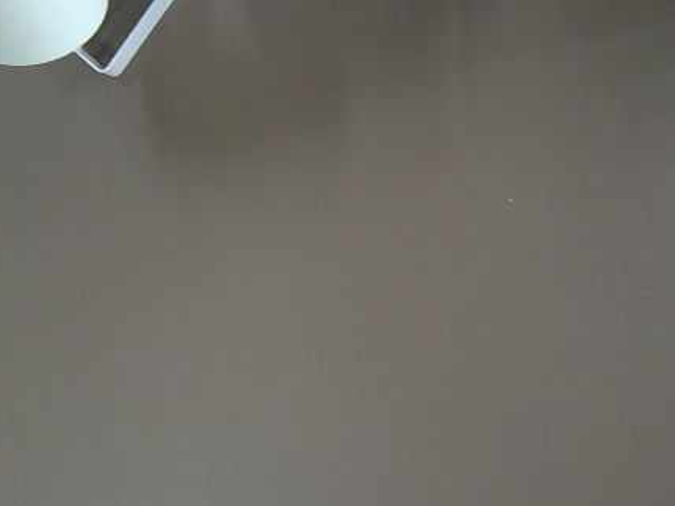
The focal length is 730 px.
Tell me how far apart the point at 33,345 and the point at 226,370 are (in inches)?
4.23

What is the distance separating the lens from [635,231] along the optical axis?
0.343 meters

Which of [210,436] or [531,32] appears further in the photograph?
[210,436]

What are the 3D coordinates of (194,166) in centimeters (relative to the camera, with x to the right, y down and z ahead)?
(-7.3, -4.4, 37.3)

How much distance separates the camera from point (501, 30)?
34.5 centimetres

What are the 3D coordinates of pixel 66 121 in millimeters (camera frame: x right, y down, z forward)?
(-143, -69, 382)

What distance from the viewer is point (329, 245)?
364 millimetres

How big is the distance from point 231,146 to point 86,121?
79 millimetres

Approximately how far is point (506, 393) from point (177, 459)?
0.172 meters

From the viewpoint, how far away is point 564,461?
35.3cm

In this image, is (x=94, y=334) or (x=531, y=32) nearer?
(x=531, y=32)

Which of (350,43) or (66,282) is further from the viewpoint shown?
(66,282)

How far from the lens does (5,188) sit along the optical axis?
0.390 metres

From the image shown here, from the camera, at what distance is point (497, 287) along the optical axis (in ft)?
1.161

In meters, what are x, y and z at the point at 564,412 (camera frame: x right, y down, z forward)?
(0.109, 0.077, 0.353)

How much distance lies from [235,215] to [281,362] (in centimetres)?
7.8

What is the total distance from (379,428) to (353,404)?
1.7cm

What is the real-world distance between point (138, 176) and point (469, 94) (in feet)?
0.568

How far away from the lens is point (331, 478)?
37.2 centimetres

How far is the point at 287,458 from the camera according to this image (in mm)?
375

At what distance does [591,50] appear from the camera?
33.9 centimetres
